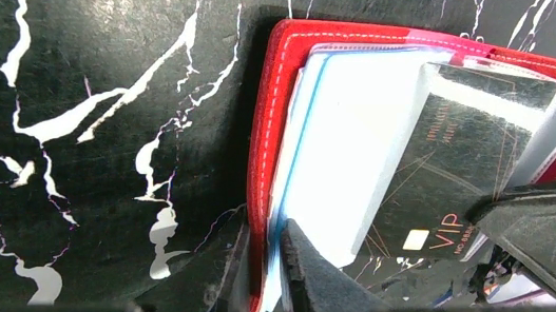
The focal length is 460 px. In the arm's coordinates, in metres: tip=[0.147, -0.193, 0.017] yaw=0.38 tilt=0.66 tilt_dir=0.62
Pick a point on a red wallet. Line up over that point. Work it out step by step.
Red wallet: pixel (299, 34)
Where the gripper would land: (254, 212)
Offset right in the picture ≈ 0.010 m
Offset up in the picture ≈ 0.063 m
Picture right, in the arm's axes = (cos(yaw), sin(yaw)) = (cos(0.38), sin(0.38)) = (0.929, 0.371)
Picture up, in the arm's axes = (-sin(yaw), cos(yaw)) = (-0.371, 0.929)
Move = offset right × picture right + offset up × picture up = 0.010 × (0.929, 0.371) + 0.063 × (-0.371, 0.929) = (-0.014, 0.062) m
Goal = tip + move = (0.147, -0.193) + (-0.014, 0.062) = (0.133, -0.131) m
Distance to move = √((-0.014)² + 0.062²) = 0.064 m
Lined up to begin with (within 0.02 m)? 0.064 ≥ 0.02, so no
